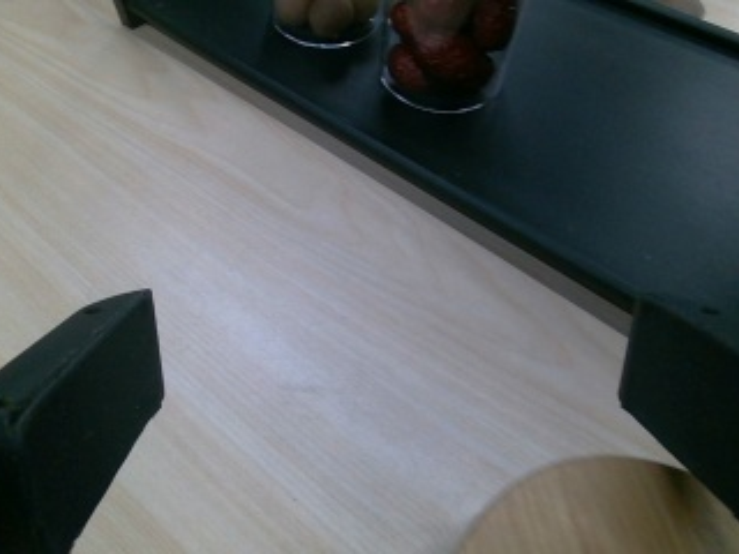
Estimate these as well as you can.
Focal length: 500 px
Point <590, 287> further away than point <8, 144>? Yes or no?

No

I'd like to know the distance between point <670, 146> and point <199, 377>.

Roughly 0.237 meters

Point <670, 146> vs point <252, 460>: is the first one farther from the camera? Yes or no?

Yes

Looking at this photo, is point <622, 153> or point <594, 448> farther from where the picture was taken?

Point <622, 153>

